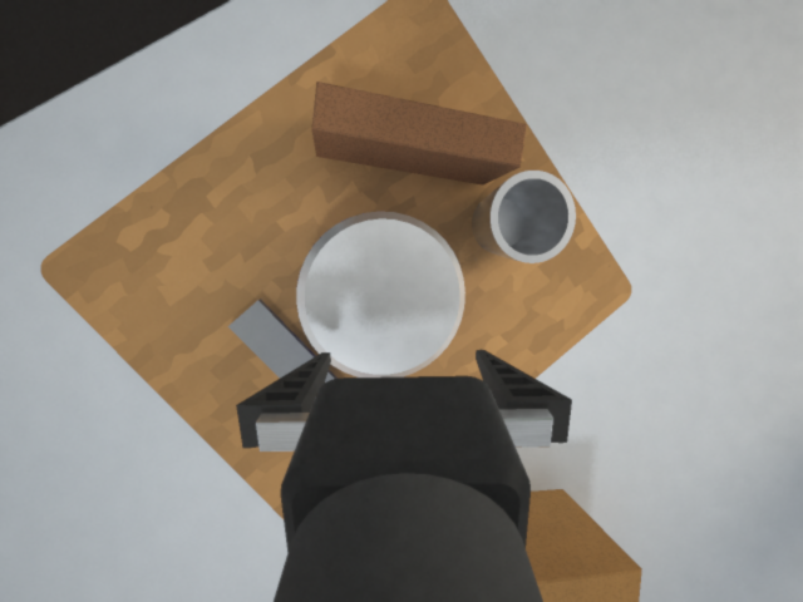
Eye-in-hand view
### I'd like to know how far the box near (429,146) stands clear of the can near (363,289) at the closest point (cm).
2.7 centimeters

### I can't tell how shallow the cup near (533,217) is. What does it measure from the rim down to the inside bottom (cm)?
3.8 centimeters

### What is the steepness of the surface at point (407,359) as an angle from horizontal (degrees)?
0°

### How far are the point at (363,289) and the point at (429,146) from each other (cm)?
7.2 centimeters

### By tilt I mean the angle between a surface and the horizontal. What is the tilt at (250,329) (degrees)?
0°

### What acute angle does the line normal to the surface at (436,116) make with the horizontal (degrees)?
90°

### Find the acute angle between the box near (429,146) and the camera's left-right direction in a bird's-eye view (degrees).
7°

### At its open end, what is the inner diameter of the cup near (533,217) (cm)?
3.8 centimeters

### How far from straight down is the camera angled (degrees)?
11°

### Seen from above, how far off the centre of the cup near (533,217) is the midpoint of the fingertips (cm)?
9.3 centimeters

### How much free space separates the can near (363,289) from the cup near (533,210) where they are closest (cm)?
2.0 centimeters

